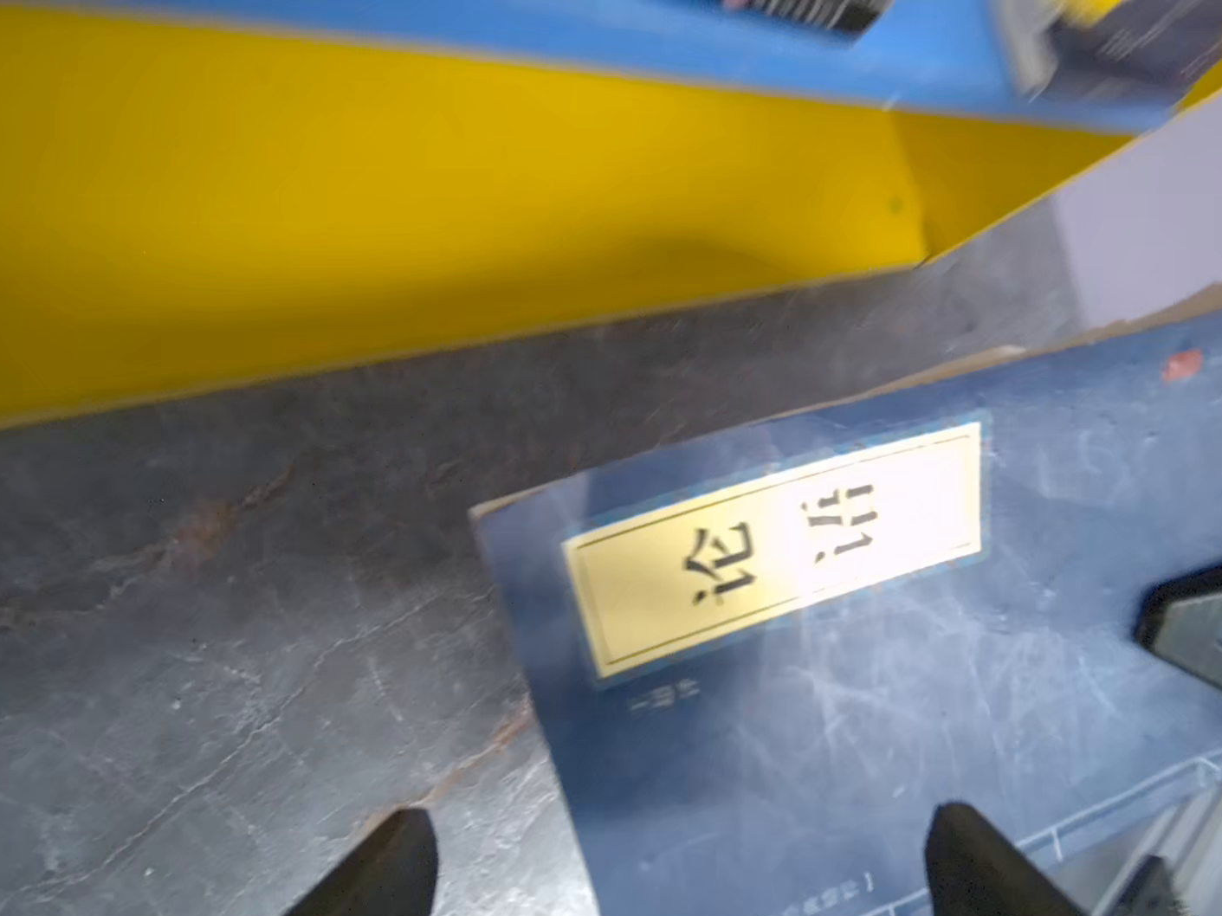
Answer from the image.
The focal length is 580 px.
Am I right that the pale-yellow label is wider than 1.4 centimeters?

yes

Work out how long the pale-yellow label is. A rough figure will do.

~9 centimeters

